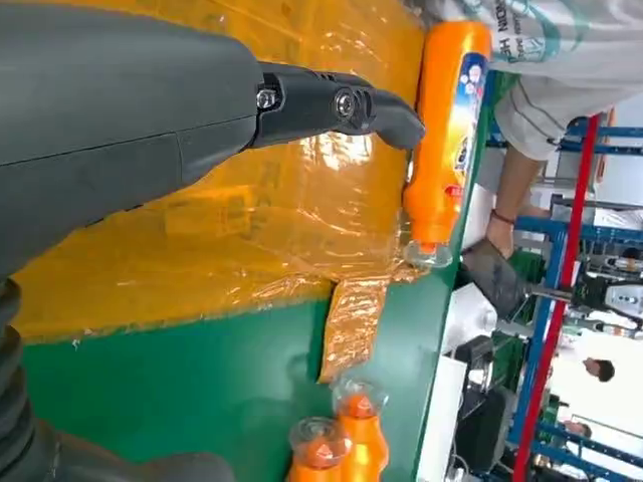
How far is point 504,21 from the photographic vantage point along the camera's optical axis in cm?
49.3

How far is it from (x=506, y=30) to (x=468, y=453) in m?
0.955

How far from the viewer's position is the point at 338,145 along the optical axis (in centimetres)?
39.8

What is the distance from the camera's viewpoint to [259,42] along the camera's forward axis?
29.6cm

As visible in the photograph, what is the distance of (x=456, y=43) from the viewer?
19.10 inches

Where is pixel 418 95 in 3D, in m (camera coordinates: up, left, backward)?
(0.174, -0.116, -0.520)

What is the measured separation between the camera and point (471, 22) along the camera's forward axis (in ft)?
1.596

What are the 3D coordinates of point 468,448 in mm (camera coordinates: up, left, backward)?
(-508, -360, -1052)

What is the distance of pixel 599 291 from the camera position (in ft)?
10.083

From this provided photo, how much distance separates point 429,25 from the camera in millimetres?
507

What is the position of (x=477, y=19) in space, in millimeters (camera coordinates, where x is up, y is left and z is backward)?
(255, -180, -497)

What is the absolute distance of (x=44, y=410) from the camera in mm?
222

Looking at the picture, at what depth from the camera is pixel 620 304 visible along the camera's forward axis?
118.07 inches
